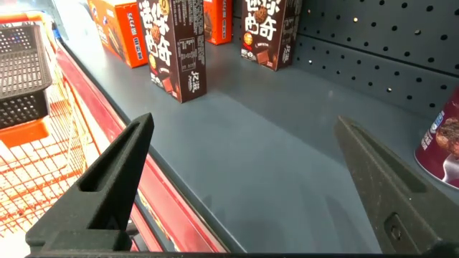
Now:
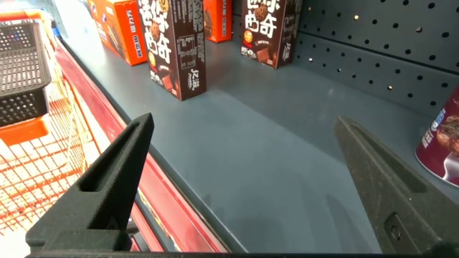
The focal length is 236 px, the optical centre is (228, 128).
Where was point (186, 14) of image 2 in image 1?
[186, 17]
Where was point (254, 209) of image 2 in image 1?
[255, 211]
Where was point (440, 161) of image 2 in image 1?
[440, 163]
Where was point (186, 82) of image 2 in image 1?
[187, 84]
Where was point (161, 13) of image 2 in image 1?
[161, 16]
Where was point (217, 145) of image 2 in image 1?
[217, 147]
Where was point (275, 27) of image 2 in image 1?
[274, 30]
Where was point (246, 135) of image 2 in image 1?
[246, 136]
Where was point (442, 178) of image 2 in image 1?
[441, 179]
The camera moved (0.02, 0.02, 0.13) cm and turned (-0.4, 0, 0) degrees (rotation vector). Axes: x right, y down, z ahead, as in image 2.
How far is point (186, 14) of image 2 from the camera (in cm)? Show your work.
Match in image 1: (186, 17)
Lens distortion: small
Corrected for the turn = (186, 17) rotated by (0.4, 0, 0) degrees = (186, 15)
Shift in y = 15 - 14 = 1 px, too small to triangulate
Depth ~ 30.5 cm
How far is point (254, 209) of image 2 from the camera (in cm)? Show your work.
Match in image 1: (255, 211)
Lens distortion: small
Corrected for the turn = (255, 211) rotated by (0.4, 0, 0) degrees = (255, 209)
Shift in x = 255 - 254 = 1 px, too small to triangulate
Depth ~ 21.0 cm
